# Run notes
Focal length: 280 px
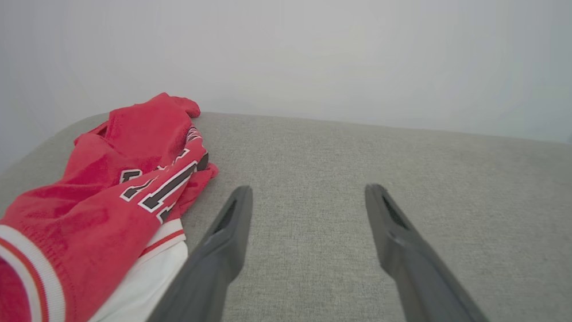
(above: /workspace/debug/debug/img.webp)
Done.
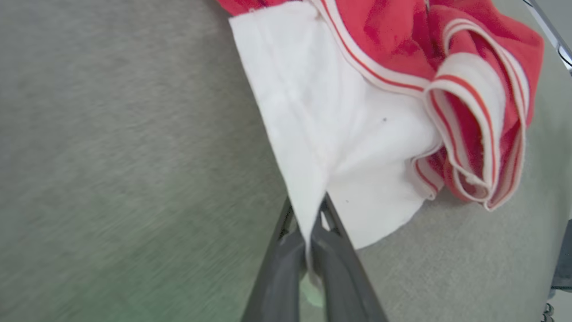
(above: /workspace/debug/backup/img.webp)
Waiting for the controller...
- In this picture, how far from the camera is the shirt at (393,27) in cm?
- Roughly 16.5 cm.
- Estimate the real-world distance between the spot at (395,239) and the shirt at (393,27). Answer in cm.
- Roughly 12.8 cm.
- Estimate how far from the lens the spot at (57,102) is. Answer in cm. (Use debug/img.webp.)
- Roughly 60.6 cm.
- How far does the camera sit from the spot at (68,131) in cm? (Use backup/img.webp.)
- Roughly 12.7 cm.
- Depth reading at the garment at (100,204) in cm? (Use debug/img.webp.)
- Roughly 21.9 cm.
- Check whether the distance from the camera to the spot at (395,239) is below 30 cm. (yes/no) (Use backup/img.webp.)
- Yes.
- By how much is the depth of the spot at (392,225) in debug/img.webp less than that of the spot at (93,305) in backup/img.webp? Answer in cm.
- 3.3 cm.
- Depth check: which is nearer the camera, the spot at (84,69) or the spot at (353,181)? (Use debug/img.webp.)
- The spot at (353,181).
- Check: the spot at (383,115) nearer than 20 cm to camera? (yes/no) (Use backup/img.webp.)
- Yes.
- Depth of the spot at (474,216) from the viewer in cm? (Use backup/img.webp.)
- Roughly 19.7 cm.
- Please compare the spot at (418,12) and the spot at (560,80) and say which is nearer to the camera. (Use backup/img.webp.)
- The spot at (418,12).
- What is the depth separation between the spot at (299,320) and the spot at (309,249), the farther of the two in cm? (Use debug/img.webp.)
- Roughly 4.3 cm.
